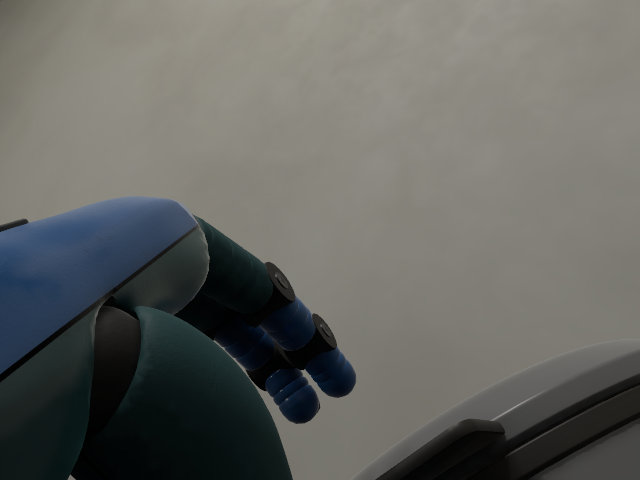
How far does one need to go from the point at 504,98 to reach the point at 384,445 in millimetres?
412

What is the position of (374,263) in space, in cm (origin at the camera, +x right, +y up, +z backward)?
(6.3, -2.7, -62.0)

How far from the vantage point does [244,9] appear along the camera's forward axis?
3.305 ft

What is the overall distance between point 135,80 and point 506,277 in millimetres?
887

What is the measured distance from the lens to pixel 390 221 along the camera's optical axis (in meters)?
0.633

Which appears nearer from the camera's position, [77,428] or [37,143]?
[77,428]

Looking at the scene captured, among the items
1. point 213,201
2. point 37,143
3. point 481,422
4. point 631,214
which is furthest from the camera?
point 37,143

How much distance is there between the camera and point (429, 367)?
534mm

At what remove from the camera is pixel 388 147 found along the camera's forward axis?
0.684 m

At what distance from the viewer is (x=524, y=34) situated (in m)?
0.651

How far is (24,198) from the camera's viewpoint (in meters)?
1.132

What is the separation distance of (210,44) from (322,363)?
95.6 centimetres

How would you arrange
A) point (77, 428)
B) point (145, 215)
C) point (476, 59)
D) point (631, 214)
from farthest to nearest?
point (476, 59)
point (631, 214)
point (145, 215)
point (77, 428)

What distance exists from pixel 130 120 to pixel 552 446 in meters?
1.027

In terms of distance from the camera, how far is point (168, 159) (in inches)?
36.32

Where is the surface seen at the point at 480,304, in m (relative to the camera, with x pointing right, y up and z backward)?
(0.161, -0.065, -0.536)

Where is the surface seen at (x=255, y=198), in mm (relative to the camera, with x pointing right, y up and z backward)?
(-93, 60, -769)

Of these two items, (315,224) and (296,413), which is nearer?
(296,413)

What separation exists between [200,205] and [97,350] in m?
0.766

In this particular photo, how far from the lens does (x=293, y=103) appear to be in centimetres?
81.7

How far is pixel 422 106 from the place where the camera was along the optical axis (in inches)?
26.94

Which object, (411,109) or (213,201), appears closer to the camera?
(411,109)

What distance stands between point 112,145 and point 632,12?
2.879 feet
